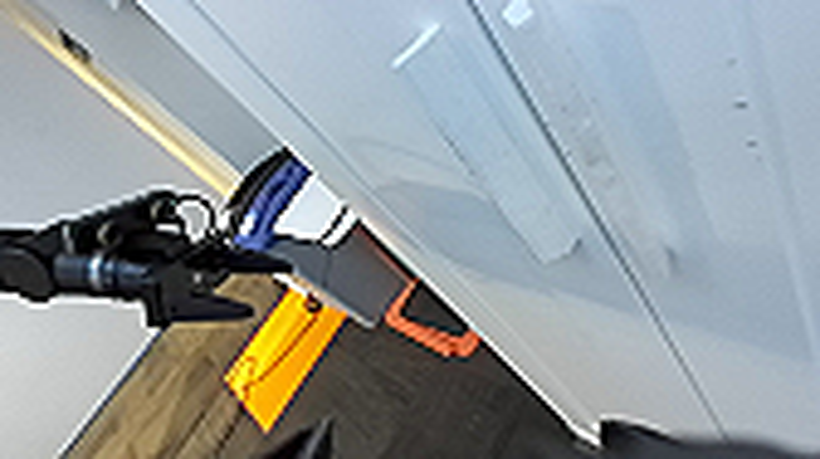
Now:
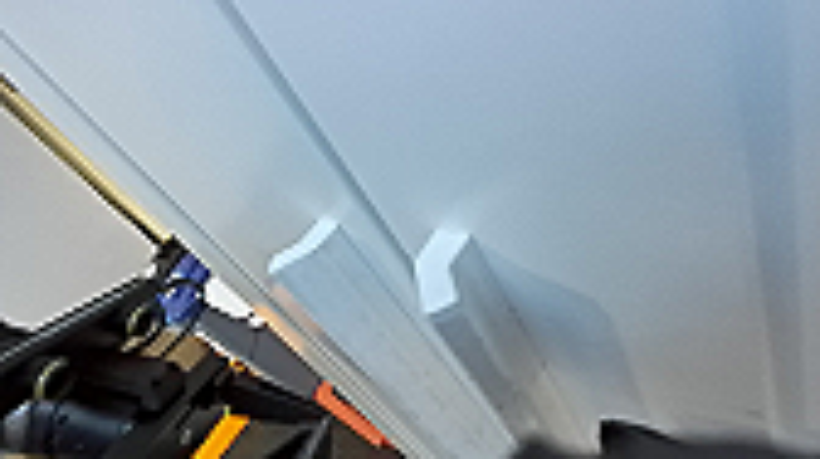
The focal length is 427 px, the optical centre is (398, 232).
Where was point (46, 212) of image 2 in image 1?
[131, 173]
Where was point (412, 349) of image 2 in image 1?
[494, 133]
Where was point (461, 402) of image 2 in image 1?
[532, 183]
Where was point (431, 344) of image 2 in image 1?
[508, 128]
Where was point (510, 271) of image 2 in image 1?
[566, 12]
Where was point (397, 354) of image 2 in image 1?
[483, 136]
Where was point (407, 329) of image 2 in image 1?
[489, 115]
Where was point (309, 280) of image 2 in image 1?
[421, 71]
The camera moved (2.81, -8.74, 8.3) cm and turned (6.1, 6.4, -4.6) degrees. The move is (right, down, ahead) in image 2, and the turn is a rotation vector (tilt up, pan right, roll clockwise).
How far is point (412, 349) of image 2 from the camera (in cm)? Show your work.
Same point in image 1: (494, 133)
Lens distortion: small
With the camera's turn undone = (494, 133) rotated by (-6.1, -6.4, 4.6) degrees = (449, 187)
Disparity in y = 187 - 349 = -162 px
Pixels from centre = 187 - 232 = -45 px
Depth = (focal length × move down - pixels from centre × move ahead) / disparity = (427 × (-8.74) - (-45) × 8.3) / (-162) = (-3731.98 - (-373.5)) / (-162) = -3358.48 / (-162) = 20.7 cm
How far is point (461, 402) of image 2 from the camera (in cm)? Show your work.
Same point in image 1: (532, 183)
Lens distortion: small
With the camera's turn undone = (532, 183) rotated by (-6.1, -6.4, 4.6) degrees = (482, 238)
Disparity in y = 238 - 402 = -164 px
Pixels from centre = 238 - 232 = 6 px
Depth = (focal length × move down - pixels from centre × move ahead) / disparity = (427 × (-8.74) - 6 × 8.3) / (-164) = (-3731.98 - 49.8) / (-164) = -3781.78 / (-164) = 23.1 cm
